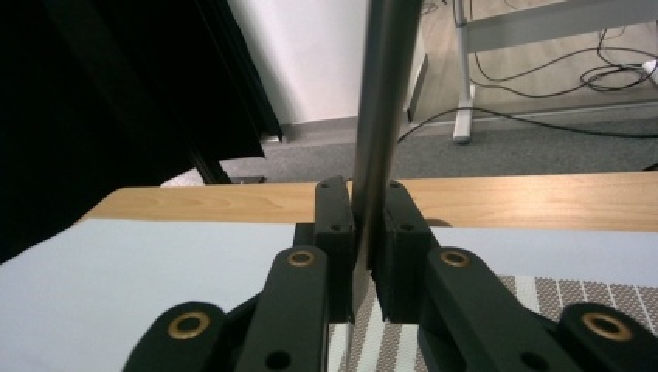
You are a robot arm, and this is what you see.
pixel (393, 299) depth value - 8.1cm.
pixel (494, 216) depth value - 29.4cm.
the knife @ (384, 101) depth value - 7.0cm.
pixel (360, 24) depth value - 151.5cm.
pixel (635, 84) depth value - 141.0cm.
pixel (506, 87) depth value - 171.5cm.
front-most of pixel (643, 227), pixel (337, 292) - Pixel (337, 292).
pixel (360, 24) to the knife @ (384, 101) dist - 162.0cm.
